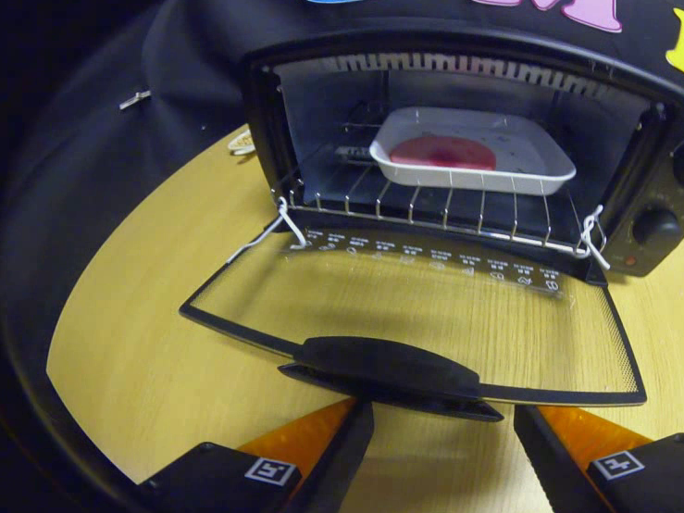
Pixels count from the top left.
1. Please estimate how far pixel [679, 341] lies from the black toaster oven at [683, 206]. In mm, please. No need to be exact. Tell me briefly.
Straight line: 136 millimeters.
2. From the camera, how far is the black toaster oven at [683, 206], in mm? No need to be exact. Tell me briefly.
Estimated at 97 millimeters.
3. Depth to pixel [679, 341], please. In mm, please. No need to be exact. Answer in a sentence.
It's 117 millimeters away.
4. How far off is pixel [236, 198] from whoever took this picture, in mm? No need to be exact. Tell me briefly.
Somewhere near 353 millimeters.
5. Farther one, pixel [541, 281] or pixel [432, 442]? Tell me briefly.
Pixel [541, 281], I'd say.
